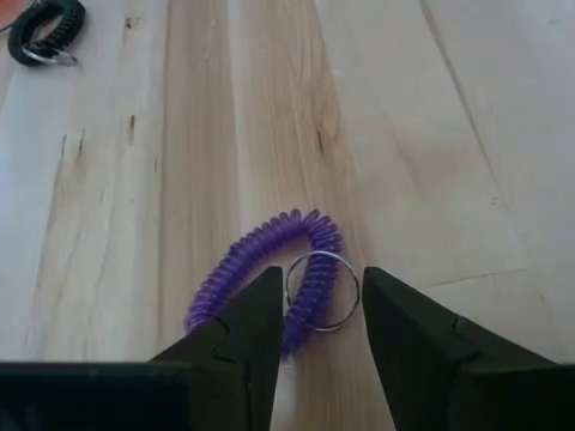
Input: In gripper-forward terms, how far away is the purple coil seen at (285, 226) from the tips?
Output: Approximately 3 centimetres.
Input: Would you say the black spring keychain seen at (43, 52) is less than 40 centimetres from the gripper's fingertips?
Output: Yes
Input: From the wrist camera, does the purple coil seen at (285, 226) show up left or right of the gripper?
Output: left
